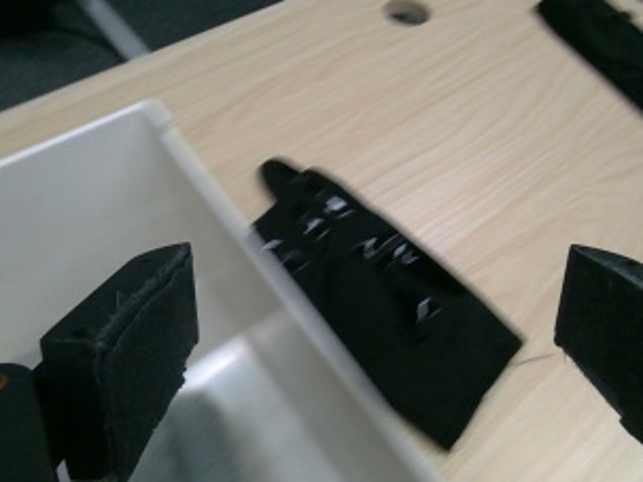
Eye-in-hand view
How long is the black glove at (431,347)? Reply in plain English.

Maybe 7.2 inches.

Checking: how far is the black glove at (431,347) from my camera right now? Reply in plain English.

Roughly 11.0 inches from the viewpoint.

